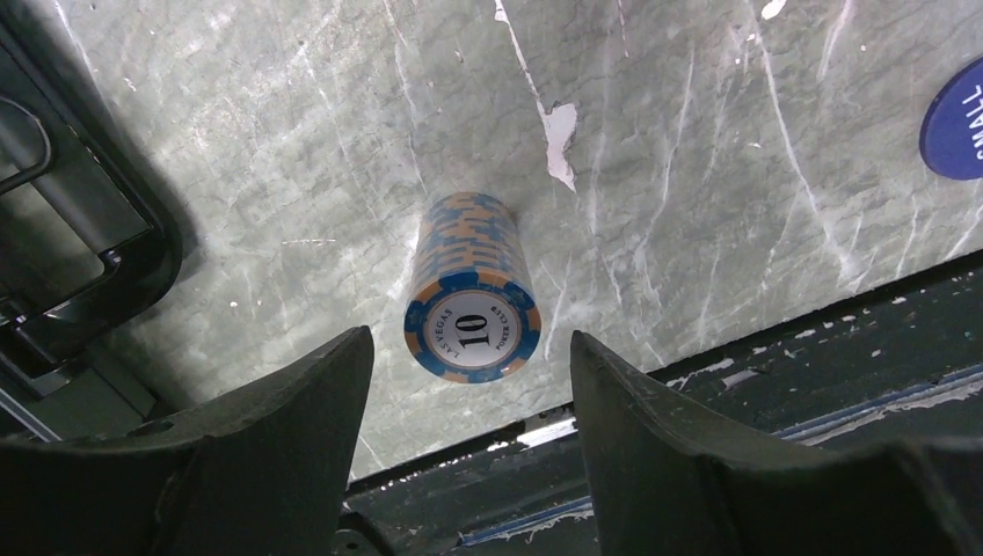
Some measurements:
What's the forward offset of the blue round button from the fingertips along the tool axis, in millimetres? about 83 millimeters
How far laterally do the gripper fingers have to travel to be aligned with the blue round button, in millimetres? 182 millimeters to the right
